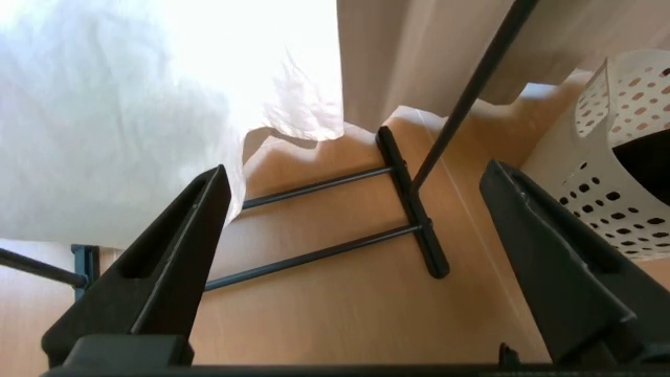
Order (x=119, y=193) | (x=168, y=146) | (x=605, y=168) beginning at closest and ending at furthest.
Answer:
(x=119, y=193)
(x=168, y=146)
(x=605, y=168)

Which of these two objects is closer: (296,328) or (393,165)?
(296,328)

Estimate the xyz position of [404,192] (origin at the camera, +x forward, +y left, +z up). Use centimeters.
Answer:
(84.1, -17.3, -0.4)

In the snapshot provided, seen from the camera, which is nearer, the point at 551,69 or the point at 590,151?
the point at 590,151

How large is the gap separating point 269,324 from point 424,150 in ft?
1.91

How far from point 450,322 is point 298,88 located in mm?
593

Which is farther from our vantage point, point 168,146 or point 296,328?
point 296,328

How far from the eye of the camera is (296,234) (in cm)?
80.5

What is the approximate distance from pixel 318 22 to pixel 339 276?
56.2 centimetres

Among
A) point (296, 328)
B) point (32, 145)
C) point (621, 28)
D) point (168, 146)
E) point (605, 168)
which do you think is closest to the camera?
point (32, 145)

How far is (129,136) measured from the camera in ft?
0.75

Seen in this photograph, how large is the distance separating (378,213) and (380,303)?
21.1 cm

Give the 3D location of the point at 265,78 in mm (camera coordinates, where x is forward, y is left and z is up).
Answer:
(403, 81, 133)

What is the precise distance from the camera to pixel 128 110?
0.720 ft

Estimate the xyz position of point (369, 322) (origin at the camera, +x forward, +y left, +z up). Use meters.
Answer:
(0.727, -0.074, -0.281)

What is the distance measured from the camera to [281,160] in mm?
891

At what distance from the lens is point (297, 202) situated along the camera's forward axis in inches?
33.01

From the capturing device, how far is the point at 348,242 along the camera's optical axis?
797mm

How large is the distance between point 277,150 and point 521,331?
2.329 ft

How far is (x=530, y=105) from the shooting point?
1021mm

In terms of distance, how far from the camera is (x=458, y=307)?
2.448 feet

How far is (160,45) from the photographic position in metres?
0.22
